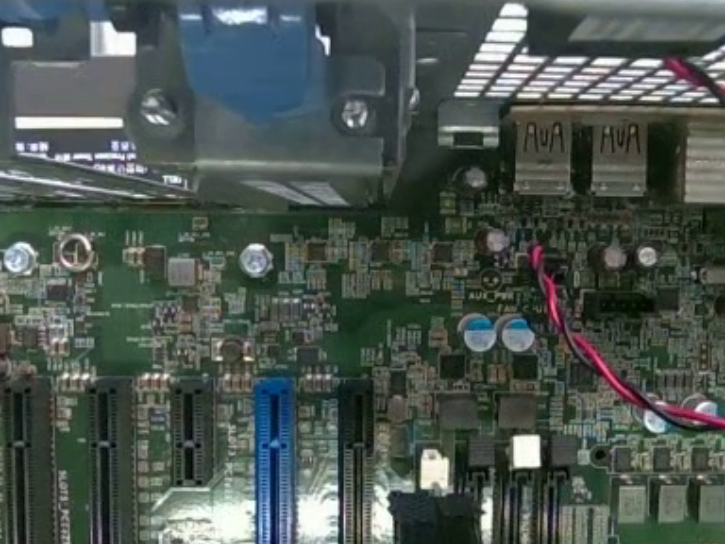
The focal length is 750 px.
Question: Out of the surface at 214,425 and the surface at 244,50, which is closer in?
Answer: surface at 244,50

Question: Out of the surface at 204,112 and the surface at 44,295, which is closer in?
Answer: surface at 204,112

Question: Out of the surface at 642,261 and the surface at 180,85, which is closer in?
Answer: surface at 180,85

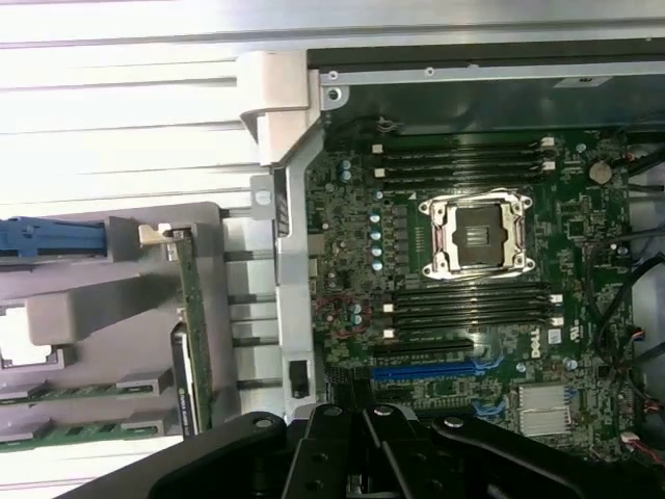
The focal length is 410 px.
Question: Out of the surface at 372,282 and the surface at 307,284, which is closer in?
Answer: surface at 307,284

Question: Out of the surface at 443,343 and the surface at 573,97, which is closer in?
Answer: surface at 573,97

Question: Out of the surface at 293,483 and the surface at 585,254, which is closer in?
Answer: surface at 293,483

